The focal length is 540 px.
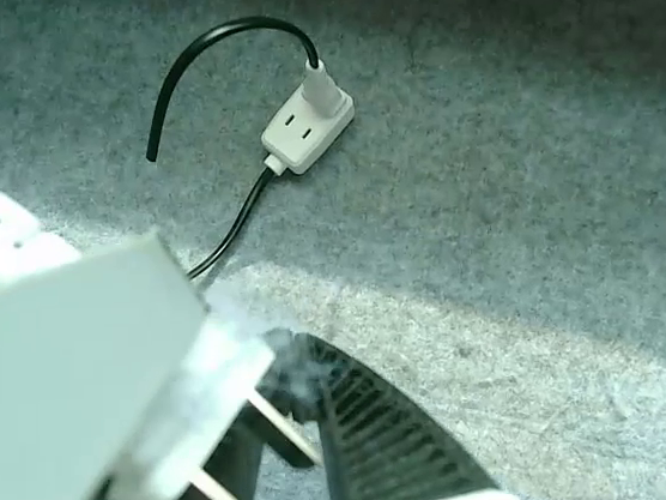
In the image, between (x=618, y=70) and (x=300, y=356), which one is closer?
(x=300, y=356)

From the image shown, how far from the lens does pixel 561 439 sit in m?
0.266

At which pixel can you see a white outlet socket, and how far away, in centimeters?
(303, 130), 28.8 centimeters

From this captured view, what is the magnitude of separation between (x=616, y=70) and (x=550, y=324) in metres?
0.148

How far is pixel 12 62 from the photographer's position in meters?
0.323

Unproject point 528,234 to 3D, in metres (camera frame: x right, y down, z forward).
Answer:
(0.104, -0.008, 0.286)

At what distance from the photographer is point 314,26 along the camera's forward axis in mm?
317

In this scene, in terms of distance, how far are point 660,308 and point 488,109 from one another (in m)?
0.137

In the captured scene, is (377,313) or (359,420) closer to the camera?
(359,420)

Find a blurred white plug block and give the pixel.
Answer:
(73, 365)

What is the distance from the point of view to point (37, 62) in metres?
0.322

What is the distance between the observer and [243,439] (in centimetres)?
10.0

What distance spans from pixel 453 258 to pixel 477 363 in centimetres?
5.5

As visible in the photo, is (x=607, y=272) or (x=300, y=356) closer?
(x=300, y=356)

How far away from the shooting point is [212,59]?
0.317 m

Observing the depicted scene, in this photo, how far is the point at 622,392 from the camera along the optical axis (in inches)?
10.54

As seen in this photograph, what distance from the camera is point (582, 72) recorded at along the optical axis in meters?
0.302

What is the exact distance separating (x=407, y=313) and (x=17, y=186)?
0.751 feet

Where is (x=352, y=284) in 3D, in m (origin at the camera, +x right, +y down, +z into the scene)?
(0.011, 0.019, 0.287)
